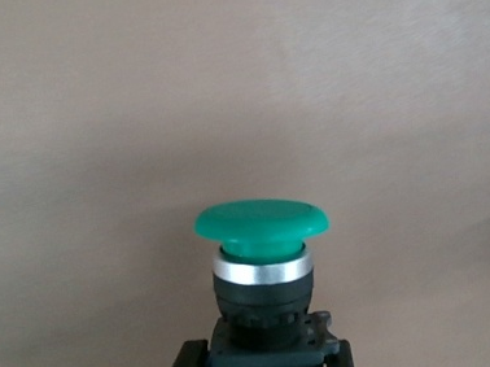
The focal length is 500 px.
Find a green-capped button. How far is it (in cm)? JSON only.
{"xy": [257, 230], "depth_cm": 13.8}
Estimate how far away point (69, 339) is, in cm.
24.4
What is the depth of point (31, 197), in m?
0.232
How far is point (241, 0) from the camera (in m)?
0.223
